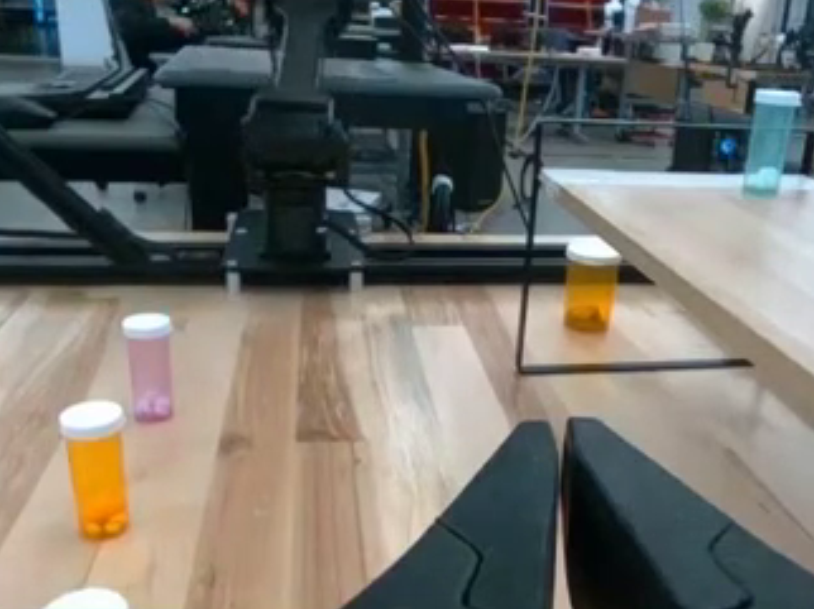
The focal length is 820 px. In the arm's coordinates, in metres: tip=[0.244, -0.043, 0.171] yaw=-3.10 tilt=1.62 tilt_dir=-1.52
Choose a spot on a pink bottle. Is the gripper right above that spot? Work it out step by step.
Pink bottle: at (150, 327)
Spot straight below the gripper: below the picture
Error right in the picture: about -0.198 m
Error up in the picture: about 0.348 m
Picture right, in the arm's axes = (cos(yaw), sin(yaw)) = (cos(-3.10), sin(-3.10)) = (-0.999, -0.042)
Picture up, in the arm's axes = (-sin(yaw), cos(yaw)) = (0.042, -0.999)
Move = error right * picture right + error up * picture up = -0.198 * (-0.999, -0.042) + 0.348 * (0.042, -0.999) = (0.212, -0.339) m
Goal = tip + move = (0.244, -0.043) + (0.212, -0.339) = (0.456, -0.382) m
Length of the move = sqrt(0.212^2 + (-0.339)^2) = 0.400 m
Lined up (within 0.02 m)? 0.400 >= 0.02, so no
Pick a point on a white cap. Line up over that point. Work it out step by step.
White cap: at (94, 420)
Spot straight below the gripper: below the picture
Error right in the picture: about -0.179 m
Error up in the picture: about 0.235 m
Picture right, in the arm's axes = (cos(yaw), sin(yaw)) = (cos(-3.10), sin(-3.10)) = (-0.999, -0.042)
Picture up, in the arm's axes = (-sin(yaw), cos(yaw)) = (0.042, -0.999)
Move = error right * picture right + error up * picture up = -0.179 * (-0.999, -0.042) + 0.235 * (0.042, -0.999) = (0.189, -0.227) m
Goal = tip + move = (0.244, -0.043) + (0.189, -0.227) = (0.433, -0.270) m
Length of the move = sqrt(0.189^2 + (-0.227)^2) = 0.295 m
Already lined up (within 0.02 m)? 0.295 >= 0.02, so no
